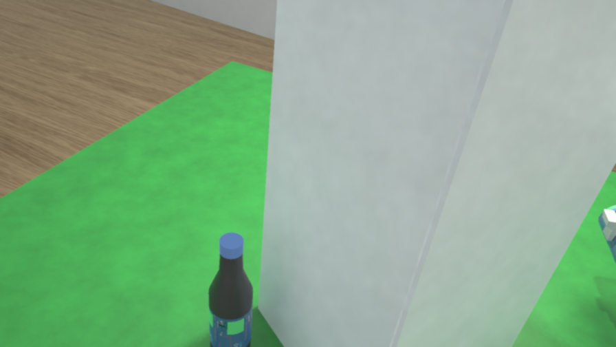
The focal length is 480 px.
Query: Along the viewing direction, how far away is the bottle located at [230, 297]? Answer in inches.
Result: ~24.7 inches.
Query: Along the viewing direction, how far away is pixel [391, 297]? Answer in inches.
Result: ~18.8 inches.
Query: Along the viewing direction, how far away is pixel [262, 257]? Answer in inches.
Result: ~28.9 inches.
Query: Along the viewing direction, how far away is pixel [260, 171]? Answer in inches.
Result: ~44.3 inches.
